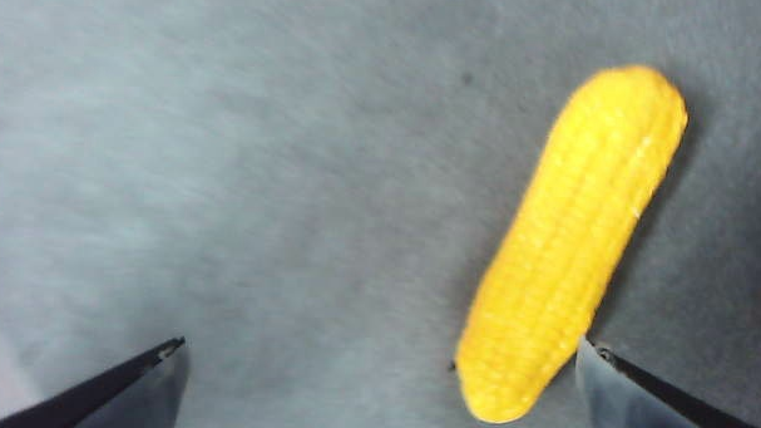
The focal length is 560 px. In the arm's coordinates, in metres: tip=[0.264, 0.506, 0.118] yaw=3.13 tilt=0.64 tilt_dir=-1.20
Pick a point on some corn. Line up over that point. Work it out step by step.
Corn: at (572, 241)
Spot straight below the gripper: (456, 362)
Offset right in the picture: about 0.045 m
Offset up in the picture: about 0.039 m
Picture right, in the arm's axes = (cos(yaw), sin(yaw)) = (cos(3.13), sin(3.13)) = (-1.000, 0.012)
Picture up, in the arm's axes = (-sin(yaw), cos(yaw)) = (-0.012, -1.000)
Move = offset right * picture right + offset up * picture up = 0.045 * (-1.000, 0.012) + 0.039 * (-0.012, -1.000) = (-0.045, -0.038) m
Target = tip + move = (0.264, 0.506) + (-0.045, -0.038) = (0.219, 0.468) m
Distance to move = sqrt((-0.045)^2 + (-0.038)^2) = 0.059 m
Lined up to begin with (within 0.02 m)? 0.059 >= 0.02, so no
